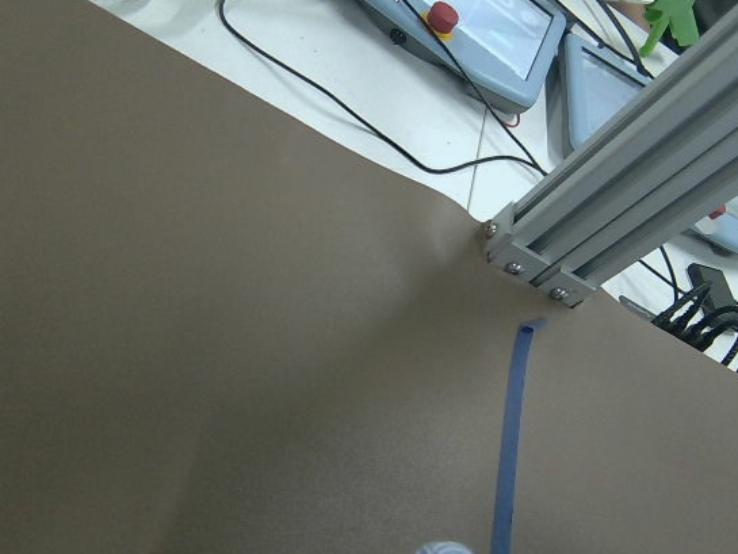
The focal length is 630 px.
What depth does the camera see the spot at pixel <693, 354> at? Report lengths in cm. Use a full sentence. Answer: Measured from the camera, the spot at pixel <693, 354> is 41.5 centimetres away.
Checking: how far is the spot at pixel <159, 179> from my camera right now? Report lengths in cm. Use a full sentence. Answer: The range from the camera to the spot at pixel <159, 179> is 28.7 centimetres.
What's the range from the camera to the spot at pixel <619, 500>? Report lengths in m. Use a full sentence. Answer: Seen from the camera, the spot at pixel <619, 500> lies at a depth of 0.321 metres.
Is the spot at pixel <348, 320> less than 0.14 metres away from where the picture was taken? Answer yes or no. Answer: no
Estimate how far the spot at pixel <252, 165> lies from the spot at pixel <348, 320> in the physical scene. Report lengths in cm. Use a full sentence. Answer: The segment joining the spot at pixel <348, 320> and the spot at pixel <252, 165> has a length of 9.3 centimetres.
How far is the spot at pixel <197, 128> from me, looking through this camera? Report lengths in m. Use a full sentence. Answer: The spot at pixel <197, 128> appears at a camera distance of 0.313 metres.
